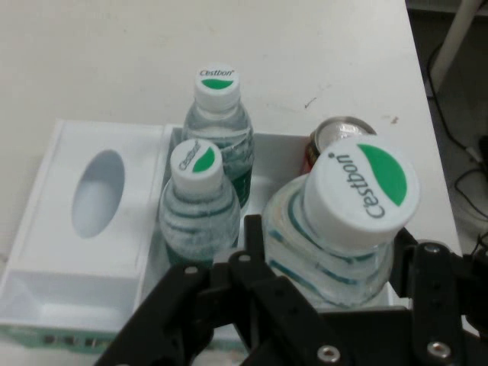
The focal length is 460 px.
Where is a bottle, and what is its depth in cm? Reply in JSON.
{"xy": [199, 205], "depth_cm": 30.0}
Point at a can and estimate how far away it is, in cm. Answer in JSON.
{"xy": [336, 129], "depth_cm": 39.1}
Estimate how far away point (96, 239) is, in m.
0.371
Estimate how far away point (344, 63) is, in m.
0.605
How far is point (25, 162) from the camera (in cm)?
50.0
